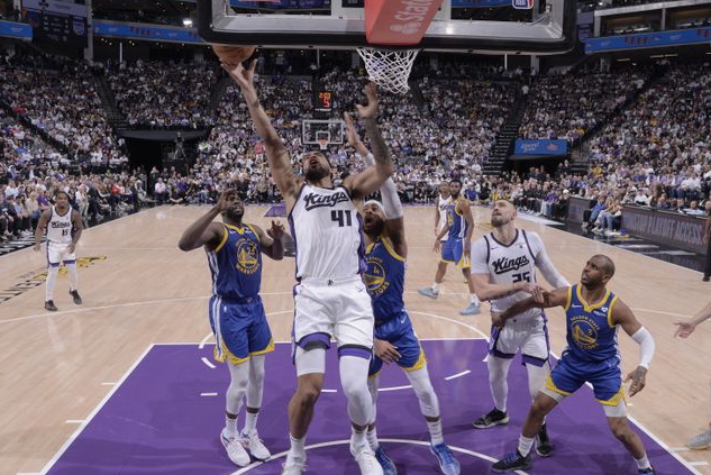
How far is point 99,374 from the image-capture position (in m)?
7.34

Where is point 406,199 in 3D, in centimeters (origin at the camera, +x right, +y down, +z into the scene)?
(237, -178, 3103)

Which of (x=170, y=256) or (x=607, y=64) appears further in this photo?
(x=607, y=64)

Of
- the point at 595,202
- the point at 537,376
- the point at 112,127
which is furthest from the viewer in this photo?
the point at 112,127

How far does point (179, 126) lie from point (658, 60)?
90.4 ft

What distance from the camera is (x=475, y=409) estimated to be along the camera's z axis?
6134 mm

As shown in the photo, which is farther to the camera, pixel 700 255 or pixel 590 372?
pixel 700 255

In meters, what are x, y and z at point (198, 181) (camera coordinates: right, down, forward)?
(-7.18, -2.56, 30.83)

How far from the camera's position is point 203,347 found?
8.33 m

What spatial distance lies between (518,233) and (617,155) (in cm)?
2722

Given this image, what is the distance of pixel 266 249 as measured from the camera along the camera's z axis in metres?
5.34

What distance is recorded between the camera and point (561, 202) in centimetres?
2409

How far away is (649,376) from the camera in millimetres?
7070

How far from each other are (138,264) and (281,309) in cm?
561

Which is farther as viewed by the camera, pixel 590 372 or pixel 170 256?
pixel 170 256

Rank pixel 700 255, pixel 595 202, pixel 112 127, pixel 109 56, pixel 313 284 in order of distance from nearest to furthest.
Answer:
pixel 313 284 < pixel 700 255 < pixel 595 202 < pixel 112 127 < pixel 109 56

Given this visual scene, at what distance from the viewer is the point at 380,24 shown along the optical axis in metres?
5.58

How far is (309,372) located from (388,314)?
3.44 feet

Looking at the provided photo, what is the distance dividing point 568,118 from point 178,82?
2242 centimetres

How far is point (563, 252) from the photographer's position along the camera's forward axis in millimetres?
16350

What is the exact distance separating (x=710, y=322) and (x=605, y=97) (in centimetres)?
2974

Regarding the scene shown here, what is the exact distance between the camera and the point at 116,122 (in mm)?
35664

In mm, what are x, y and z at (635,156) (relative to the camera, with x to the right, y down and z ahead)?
(12065, -3488, 28304)
